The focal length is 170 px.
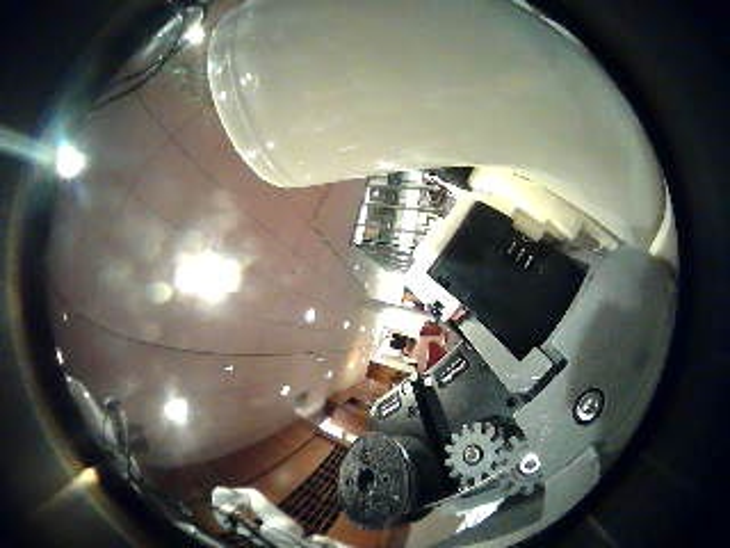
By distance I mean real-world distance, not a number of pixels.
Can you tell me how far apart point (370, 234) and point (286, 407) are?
5142mm

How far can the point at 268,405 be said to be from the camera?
258.1cm

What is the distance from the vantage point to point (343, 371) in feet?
17.38

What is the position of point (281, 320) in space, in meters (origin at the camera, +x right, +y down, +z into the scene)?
(-1.430, 0.900, 2.823)

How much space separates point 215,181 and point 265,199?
768 mm

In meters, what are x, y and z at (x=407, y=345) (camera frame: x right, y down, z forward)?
(1.487, 2.573, 5.488)

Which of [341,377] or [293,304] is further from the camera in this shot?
[341,377]

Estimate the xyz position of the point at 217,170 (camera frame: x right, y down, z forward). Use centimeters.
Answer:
(-166.9, -114.6, 143.0)

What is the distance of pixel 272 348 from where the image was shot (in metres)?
2.68

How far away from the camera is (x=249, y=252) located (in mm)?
2103

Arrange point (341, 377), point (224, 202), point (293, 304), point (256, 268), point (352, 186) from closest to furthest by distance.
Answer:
1. point (224, 202)
2. point (256, 268)
3. point (293, 304)
4. point (352, 186)
5. point (341, 377)

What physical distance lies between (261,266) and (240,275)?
34.9 centimetres

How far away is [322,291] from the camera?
3.77 meters

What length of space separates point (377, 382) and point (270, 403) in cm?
380.9

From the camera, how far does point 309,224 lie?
3048mm

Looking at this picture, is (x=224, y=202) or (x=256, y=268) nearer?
(x=224, y=202)

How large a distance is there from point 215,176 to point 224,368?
253.2 centimetres

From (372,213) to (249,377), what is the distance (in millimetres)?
5046

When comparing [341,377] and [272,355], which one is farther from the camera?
[341,377]

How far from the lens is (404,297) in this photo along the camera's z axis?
18.445 ft

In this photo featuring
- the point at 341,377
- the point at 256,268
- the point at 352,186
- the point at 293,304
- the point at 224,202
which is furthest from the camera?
the point at 341,377

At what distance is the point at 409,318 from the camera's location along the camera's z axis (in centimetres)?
549.5

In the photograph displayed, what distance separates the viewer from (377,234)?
5207mm
